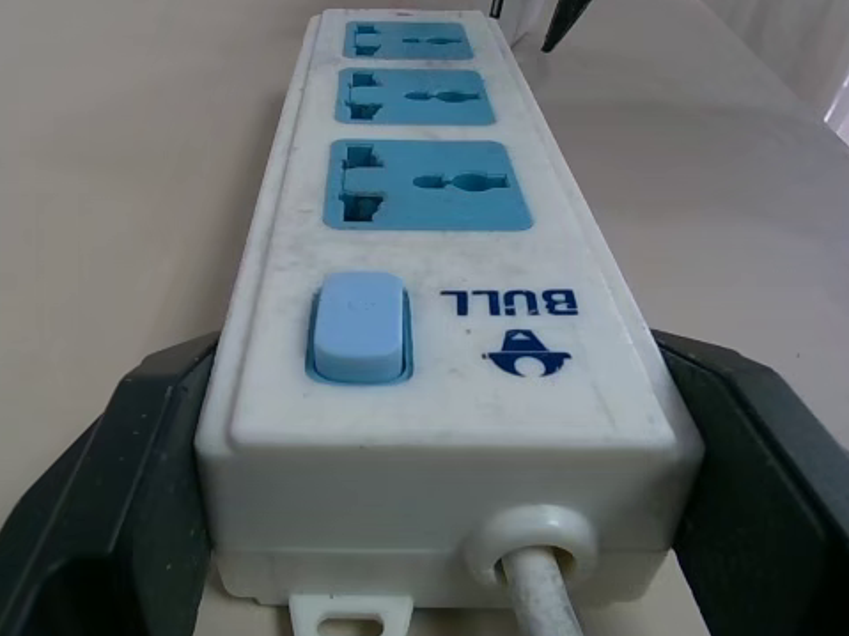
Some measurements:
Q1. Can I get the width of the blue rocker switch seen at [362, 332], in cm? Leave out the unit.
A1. 1.1

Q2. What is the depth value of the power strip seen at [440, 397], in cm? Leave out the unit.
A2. 7.9

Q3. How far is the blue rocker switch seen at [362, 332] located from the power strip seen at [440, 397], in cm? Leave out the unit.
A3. 1.2

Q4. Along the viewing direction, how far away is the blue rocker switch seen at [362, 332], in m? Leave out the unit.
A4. 0.083

